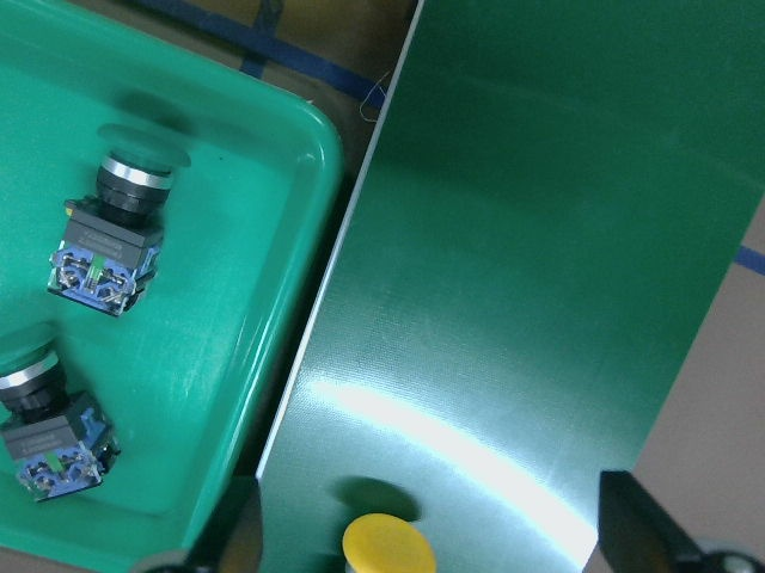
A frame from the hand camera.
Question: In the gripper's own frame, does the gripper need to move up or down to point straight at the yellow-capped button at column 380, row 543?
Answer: down

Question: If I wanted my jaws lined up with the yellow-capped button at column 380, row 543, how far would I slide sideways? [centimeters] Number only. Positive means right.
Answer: -1.4

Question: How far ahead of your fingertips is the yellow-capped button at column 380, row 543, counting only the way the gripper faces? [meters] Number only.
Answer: 0.059

